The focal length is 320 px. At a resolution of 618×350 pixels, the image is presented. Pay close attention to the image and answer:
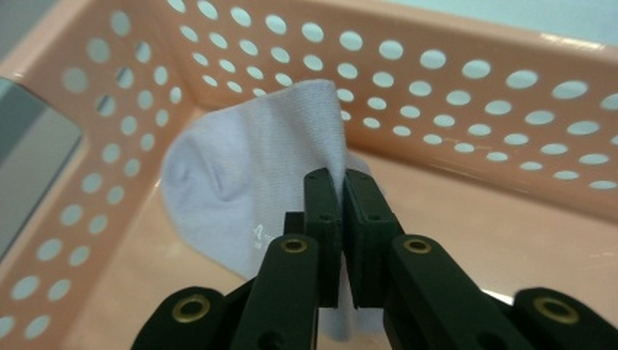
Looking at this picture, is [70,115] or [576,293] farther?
[576,293]

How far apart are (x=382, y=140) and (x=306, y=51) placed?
6.2 cm

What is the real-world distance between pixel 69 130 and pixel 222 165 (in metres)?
0.062

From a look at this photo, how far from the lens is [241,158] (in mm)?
150

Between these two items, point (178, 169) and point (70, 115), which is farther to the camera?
point (178, 169)

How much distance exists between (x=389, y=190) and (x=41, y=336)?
168 millimetres

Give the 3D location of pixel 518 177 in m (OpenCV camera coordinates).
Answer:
(0.101, 0.001, 0.152)

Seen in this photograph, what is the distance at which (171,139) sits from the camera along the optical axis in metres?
0.175

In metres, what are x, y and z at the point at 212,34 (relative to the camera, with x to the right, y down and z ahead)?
(-0.042, -0.062, 0.138)

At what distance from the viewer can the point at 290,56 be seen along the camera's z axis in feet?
0.439

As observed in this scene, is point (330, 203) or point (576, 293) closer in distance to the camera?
point (330, 203)

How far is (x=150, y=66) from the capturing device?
0.147 meters

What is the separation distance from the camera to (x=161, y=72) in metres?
0.154

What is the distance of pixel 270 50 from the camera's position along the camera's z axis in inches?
5.31

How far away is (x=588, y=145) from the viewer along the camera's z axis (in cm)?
12.1

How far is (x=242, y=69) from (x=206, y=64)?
0.022 meters

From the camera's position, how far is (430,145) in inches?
6.08
